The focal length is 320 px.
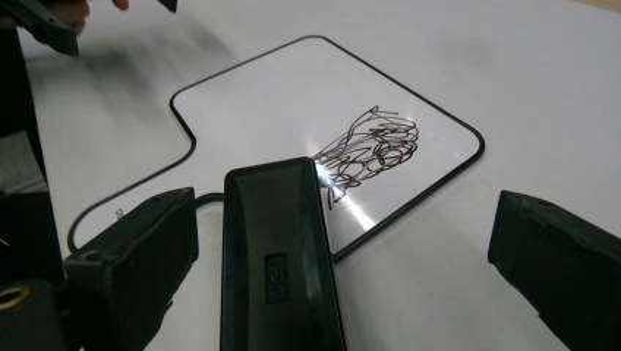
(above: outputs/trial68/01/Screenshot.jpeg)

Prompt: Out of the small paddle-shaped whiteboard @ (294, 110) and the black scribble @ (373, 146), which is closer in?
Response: the black scribble

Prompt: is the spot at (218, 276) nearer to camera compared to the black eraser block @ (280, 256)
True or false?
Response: false

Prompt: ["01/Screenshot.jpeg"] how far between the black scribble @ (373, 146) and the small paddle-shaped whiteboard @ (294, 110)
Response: 73 millimetres

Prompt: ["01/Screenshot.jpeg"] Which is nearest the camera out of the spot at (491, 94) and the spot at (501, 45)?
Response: the spot at (491, 94)

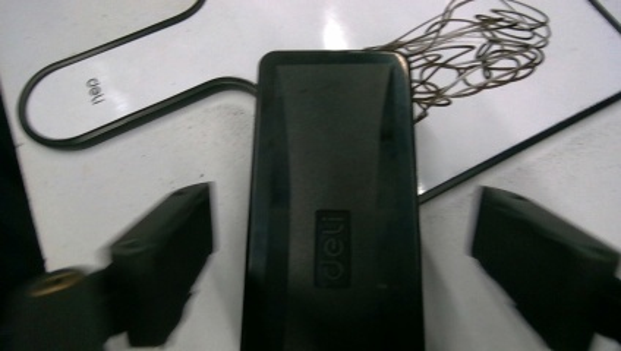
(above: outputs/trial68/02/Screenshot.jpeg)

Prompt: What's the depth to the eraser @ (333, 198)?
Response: 92 millimetres

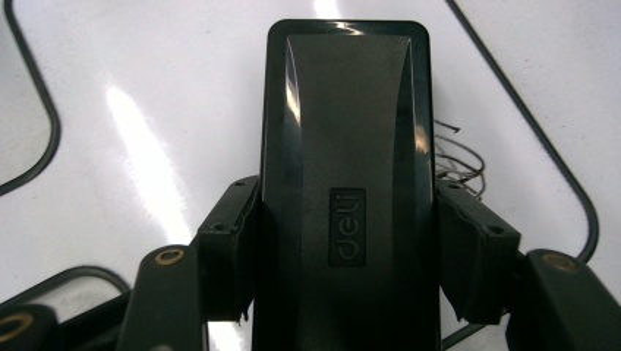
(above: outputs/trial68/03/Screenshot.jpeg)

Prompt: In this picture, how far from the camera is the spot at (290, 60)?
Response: 83 millimetres

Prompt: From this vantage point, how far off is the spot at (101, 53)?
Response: 126 millimetres

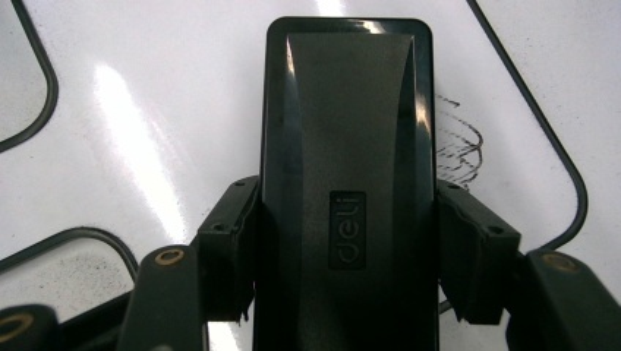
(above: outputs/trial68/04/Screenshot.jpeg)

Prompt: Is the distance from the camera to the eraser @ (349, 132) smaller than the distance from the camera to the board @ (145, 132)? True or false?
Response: true

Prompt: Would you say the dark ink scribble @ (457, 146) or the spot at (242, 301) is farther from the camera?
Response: the dark ink scribble @ (457, 146)

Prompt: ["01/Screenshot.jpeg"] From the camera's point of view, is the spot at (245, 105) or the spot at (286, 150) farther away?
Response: the spot at (245, 105)

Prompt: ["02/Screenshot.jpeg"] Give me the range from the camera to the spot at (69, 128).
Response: 132 millimetres

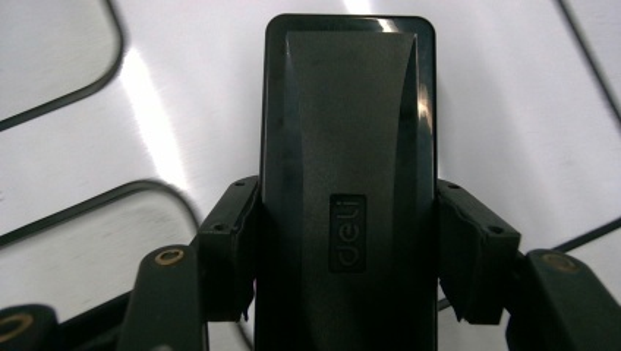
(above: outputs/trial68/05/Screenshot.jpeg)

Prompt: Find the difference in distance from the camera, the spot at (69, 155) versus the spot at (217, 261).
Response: 54 millimetres

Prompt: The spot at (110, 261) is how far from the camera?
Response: 116 millimetres

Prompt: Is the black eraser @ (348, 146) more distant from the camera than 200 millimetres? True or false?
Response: false

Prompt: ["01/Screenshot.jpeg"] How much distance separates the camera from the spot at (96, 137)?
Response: 256 millimetres

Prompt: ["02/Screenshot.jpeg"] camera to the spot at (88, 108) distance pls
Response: 134 millimetres

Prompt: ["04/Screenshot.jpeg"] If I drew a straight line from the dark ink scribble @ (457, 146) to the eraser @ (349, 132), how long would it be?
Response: 63 millimetres

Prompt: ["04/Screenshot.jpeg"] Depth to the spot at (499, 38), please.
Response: 128 millimetres

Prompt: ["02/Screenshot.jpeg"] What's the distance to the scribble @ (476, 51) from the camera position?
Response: 142 millimetres

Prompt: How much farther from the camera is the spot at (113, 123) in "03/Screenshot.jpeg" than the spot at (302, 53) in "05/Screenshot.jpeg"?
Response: 41 millimetres

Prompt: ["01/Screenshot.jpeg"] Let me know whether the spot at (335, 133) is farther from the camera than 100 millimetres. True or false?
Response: true

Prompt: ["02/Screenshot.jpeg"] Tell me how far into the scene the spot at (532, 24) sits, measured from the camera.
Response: 147 millimetres

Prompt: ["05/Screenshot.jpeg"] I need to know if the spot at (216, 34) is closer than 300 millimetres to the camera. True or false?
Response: true

